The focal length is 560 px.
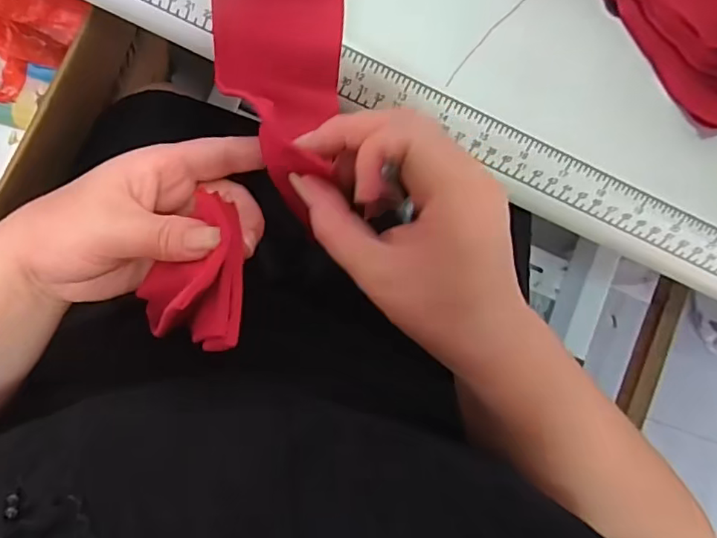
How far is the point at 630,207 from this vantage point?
346mm

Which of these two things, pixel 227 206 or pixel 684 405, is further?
pixel 684 405

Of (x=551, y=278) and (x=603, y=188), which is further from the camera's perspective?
(x=551, y=278)

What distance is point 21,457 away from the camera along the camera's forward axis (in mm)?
202

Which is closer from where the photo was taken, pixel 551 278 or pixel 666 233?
pixel 666 233

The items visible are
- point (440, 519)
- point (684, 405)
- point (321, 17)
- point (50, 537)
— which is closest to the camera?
point (50, 537)

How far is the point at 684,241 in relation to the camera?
0.360m

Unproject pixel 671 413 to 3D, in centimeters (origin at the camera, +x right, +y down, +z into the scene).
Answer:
(64.9, 29.9, 136.9)

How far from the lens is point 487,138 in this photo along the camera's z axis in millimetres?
319

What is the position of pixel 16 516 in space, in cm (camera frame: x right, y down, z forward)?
(-11.3, 8.1, 17.5)

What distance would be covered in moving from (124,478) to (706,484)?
48.12 inches

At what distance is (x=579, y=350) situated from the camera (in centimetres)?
110.7

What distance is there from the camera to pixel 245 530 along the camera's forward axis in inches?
7.96

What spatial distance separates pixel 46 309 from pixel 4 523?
0.125 meters

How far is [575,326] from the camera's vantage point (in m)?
1.083

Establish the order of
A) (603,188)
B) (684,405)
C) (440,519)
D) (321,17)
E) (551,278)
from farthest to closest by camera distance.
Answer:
(684,405) > (551,278) > (603,188) > (321,17) > (440,519)

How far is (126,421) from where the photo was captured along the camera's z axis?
22.7cm

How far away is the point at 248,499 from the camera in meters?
0.210

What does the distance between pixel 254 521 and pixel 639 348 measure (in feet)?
2.906

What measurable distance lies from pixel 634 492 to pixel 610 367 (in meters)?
0.964

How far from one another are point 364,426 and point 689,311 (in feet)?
3.763

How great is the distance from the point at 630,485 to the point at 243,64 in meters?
0.280

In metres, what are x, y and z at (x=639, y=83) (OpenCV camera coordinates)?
(0.150, -0.104, 0.331)
